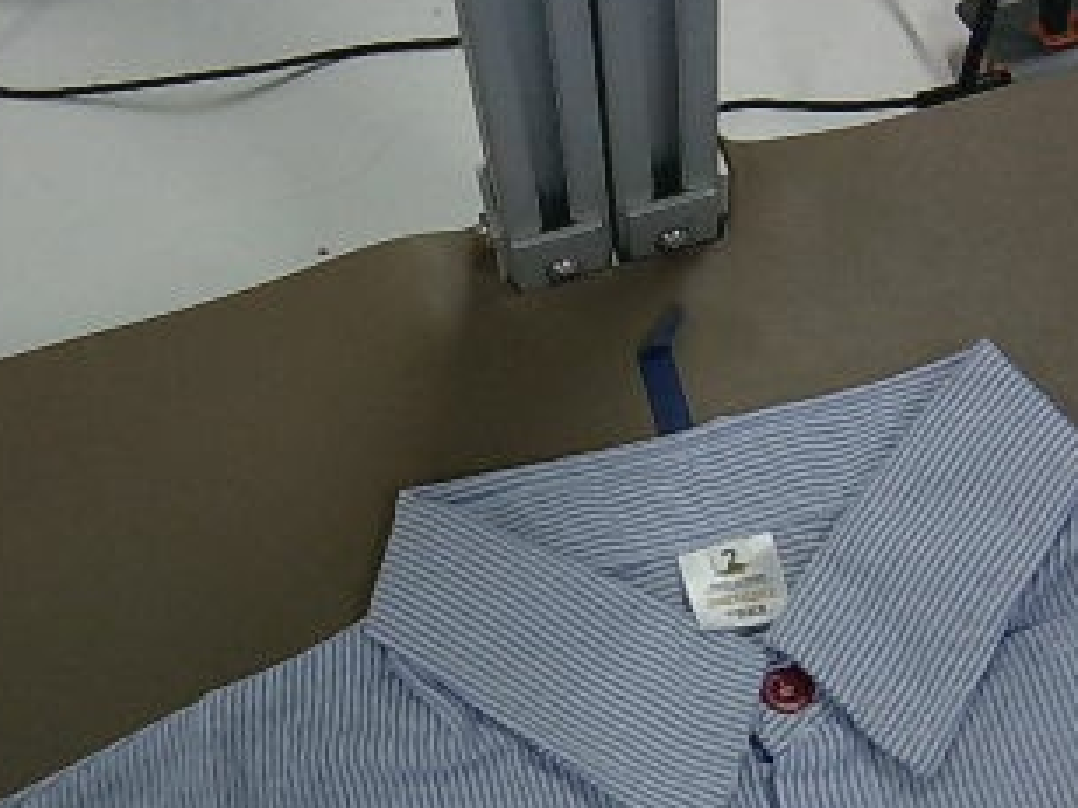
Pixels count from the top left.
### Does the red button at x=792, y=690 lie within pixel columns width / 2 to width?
yes

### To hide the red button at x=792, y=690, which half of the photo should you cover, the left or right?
right

